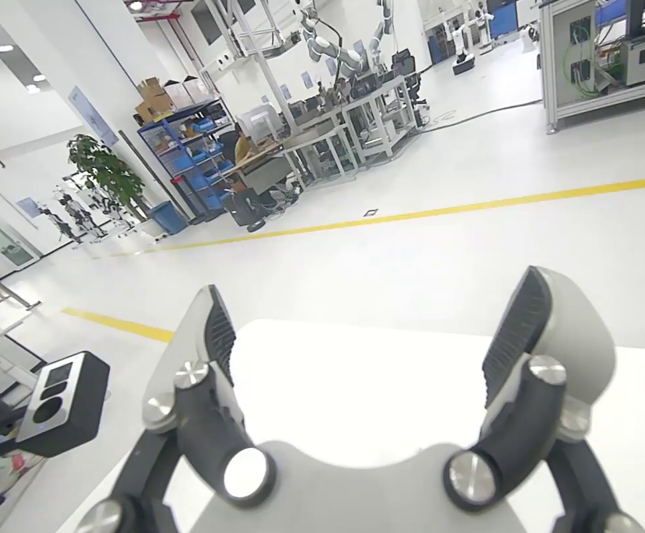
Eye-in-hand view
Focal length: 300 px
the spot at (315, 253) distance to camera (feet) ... 8.6
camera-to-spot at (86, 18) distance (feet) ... 15.0
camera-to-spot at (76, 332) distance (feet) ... 11.9
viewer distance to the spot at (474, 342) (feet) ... 1.4
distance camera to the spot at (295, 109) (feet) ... 14.9
